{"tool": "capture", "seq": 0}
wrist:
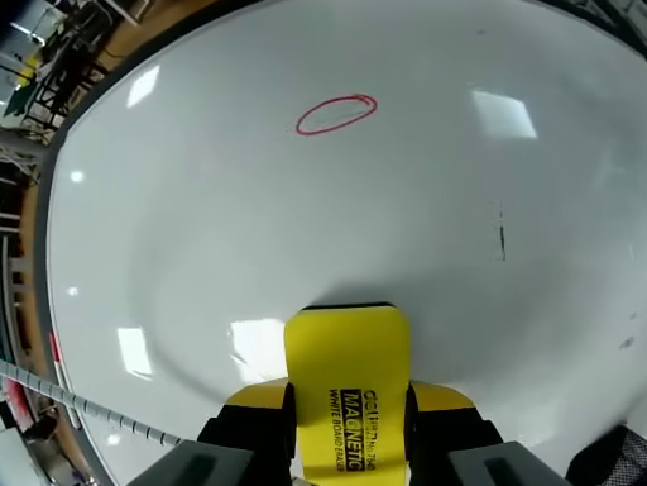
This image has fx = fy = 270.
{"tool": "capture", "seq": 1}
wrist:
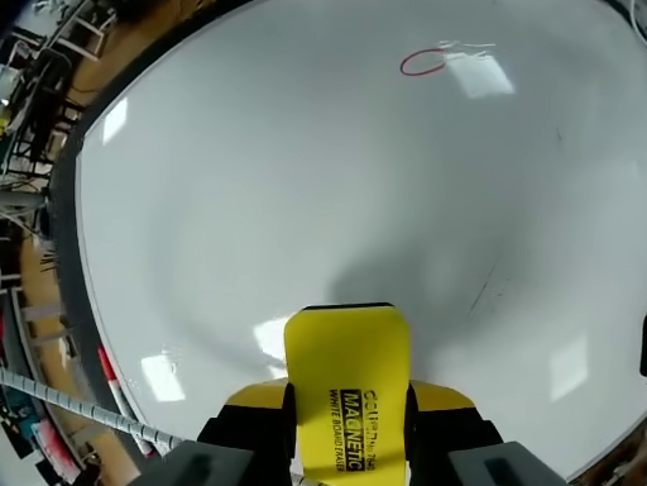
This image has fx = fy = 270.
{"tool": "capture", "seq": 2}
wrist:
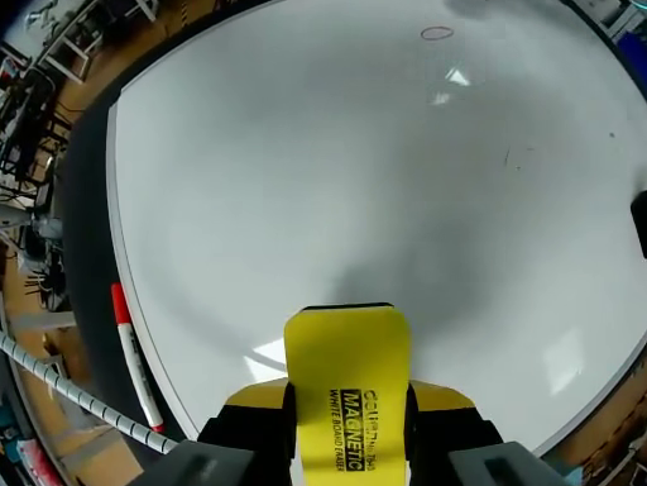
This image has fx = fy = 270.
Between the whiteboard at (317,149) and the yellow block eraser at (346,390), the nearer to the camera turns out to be the yellow block eraser.
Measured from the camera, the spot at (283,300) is 17.5 cm away.
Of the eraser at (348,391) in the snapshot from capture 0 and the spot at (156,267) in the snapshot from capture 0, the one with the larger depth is the spot at (156,267) in the snapshot from capture 0.
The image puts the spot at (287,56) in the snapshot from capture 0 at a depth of 14.8 cm.
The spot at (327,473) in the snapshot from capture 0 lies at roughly 8.0 cm from the camera.
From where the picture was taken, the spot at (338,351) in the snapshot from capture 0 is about 9.1 cm away.
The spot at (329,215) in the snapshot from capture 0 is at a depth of 13.1 cm.
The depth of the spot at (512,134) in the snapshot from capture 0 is 11.5 cm.
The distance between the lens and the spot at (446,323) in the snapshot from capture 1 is 13.9 cm.
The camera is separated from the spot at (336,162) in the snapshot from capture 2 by 18.5 cm.
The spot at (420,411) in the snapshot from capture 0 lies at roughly 6.7 cm from the camera.
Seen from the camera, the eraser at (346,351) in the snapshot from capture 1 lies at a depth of 9.0 cm.
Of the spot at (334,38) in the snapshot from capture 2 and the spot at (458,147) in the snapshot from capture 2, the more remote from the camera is the spot at (334,38) in the snapshot from capture 2.
